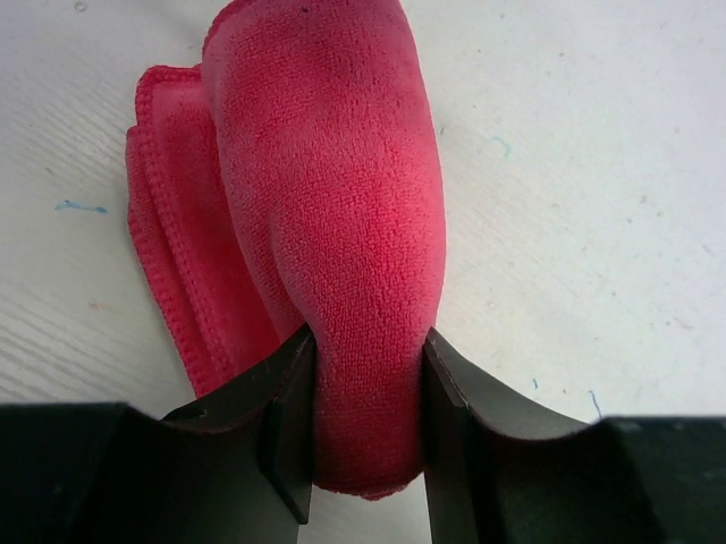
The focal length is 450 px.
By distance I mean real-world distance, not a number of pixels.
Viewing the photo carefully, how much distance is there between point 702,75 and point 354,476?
1.207ft

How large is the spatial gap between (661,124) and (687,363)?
155 millimetres

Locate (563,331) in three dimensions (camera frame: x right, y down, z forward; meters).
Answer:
(0.102, 0.028, 0.237)

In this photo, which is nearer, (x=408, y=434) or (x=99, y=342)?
(x=408, y=434)

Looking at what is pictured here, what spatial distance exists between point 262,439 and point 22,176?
151 millimetres

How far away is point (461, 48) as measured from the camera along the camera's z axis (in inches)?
9.33

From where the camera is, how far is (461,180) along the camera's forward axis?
226 millimetres

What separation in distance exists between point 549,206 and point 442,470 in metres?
0.19

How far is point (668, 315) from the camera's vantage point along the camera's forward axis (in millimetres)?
268

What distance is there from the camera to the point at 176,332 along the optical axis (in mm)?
157

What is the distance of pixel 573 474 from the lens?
0.04 m

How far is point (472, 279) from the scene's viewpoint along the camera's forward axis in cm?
22.0

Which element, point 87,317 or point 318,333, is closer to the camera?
point 318,333

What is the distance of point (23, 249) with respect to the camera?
0.15 metres

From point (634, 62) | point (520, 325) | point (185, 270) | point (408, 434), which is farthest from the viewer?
point (634, 62)

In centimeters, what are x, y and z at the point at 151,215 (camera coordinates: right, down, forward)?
(-7.9, -2.3, 15.8)

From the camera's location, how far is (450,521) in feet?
0.28

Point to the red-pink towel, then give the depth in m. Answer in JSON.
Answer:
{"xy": [329, 193], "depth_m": 0.116}
